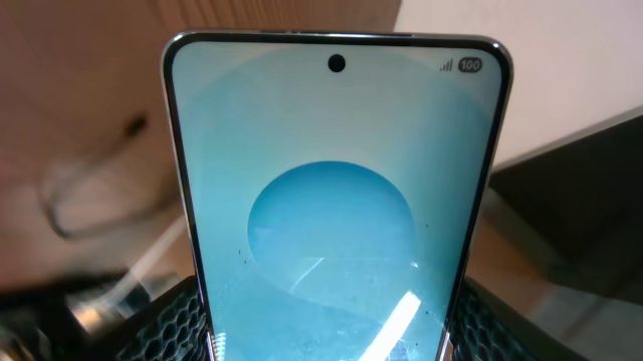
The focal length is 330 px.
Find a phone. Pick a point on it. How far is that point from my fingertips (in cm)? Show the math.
Where the fingertips would meet: pixel (320, 296), depth ≈ 9.5 cm
Phone: pixel (336, 125), depth ≈ 7.0 cm
Ahead = object depth - fingertip depth = 7.0 - 9.5 = -2.5 cm
Right of the fingertips ≈ 0.4 cm
Down from the fingertips ≈ -4.6 cm
Total distance = sqrt(ahead^2 + right^2 + down^2) = sqrt((-2.5)^2 + 0.4^2 + (-4.6)^2) = 5.3 cm
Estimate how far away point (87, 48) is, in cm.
24.1
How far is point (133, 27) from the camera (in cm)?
25.4
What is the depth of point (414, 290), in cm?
8.7
